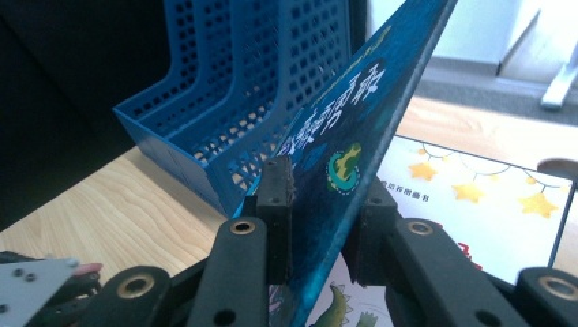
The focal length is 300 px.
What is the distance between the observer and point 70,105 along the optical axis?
3.278 feet

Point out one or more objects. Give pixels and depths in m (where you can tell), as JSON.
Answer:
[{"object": "rack", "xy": [225, 102], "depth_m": 0.382}, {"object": "page", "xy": [477, 211]}, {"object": "cover", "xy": [348, 136]}]

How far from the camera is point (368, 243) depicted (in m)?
0.076

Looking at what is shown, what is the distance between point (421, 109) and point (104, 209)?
1.562 feet

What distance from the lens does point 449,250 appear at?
0.064 m

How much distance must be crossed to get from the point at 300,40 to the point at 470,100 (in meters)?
1.460

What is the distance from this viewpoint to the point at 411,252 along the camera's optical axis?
6.4cm

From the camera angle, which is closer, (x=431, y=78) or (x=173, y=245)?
(x=173, y=245)

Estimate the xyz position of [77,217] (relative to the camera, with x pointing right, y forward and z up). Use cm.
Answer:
(-29.4, 41.0, -7.6)

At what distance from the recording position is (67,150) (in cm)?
103.3

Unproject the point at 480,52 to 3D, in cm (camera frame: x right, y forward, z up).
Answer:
(103.6, 158.5, 59.7)

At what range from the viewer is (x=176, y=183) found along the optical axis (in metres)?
0.420

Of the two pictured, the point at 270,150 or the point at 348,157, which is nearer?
the point at 348,157

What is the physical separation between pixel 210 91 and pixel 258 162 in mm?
183

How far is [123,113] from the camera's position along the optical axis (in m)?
0.414

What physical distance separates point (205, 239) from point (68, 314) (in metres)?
0.135

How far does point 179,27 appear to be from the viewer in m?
0.474
